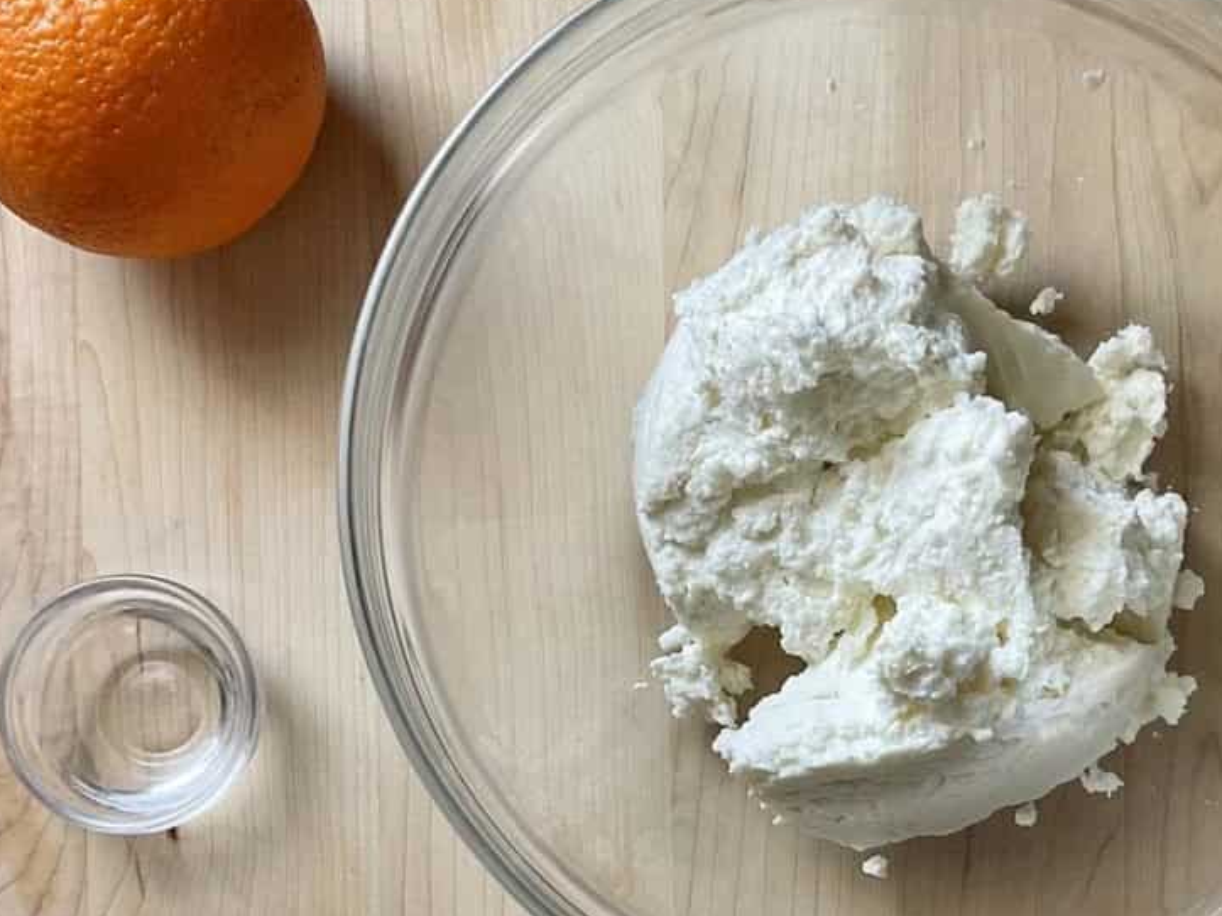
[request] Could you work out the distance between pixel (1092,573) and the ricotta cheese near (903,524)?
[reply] roughly 1.6 inches
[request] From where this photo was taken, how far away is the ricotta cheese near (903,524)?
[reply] It's about 23.5 inches away.
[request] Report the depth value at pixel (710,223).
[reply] Roughly 25.1 inches from the viewpoint.
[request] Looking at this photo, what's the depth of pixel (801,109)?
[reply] 24.9 inches or so.
